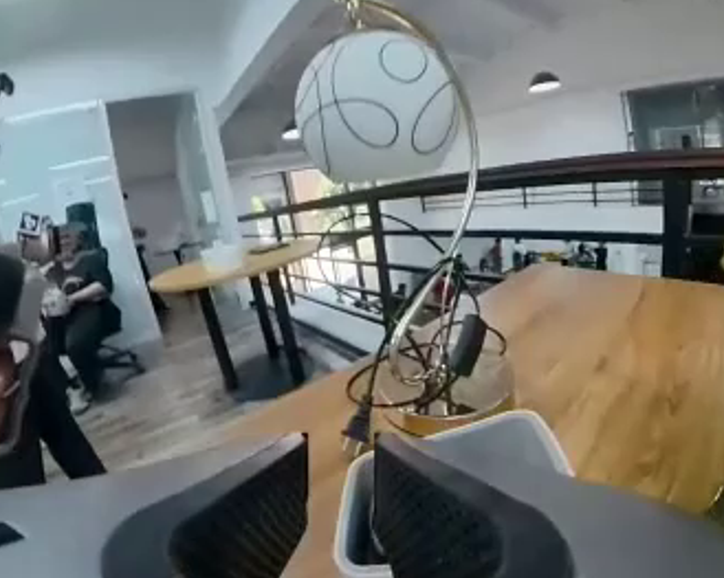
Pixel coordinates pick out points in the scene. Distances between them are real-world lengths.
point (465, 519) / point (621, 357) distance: 0.42 meters.
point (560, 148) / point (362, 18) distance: 6.09 meters.
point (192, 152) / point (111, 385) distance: 2.52 meters.
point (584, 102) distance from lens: 4.31 meters.
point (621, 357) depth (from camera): 0.36 meters.
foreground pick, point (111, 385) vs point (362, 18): Point (362, 18).
